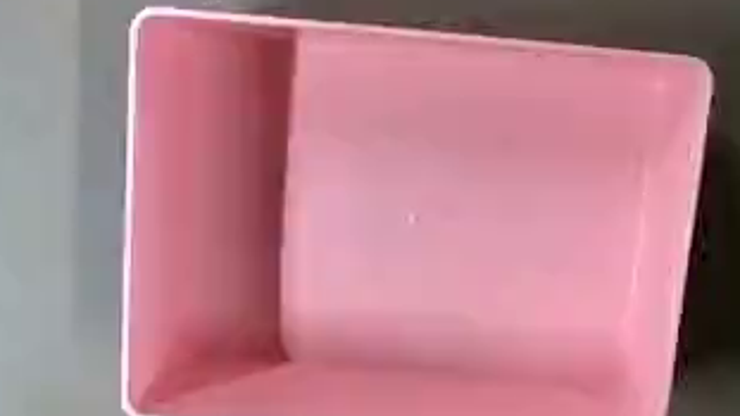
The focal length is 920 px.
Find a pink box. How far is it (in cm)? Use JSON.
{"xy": [408, 238], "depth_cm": 62.2}
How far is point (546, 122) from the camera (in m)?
0.606
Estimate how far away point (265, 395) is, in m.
0.585
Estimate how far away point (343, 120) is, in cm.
60.9
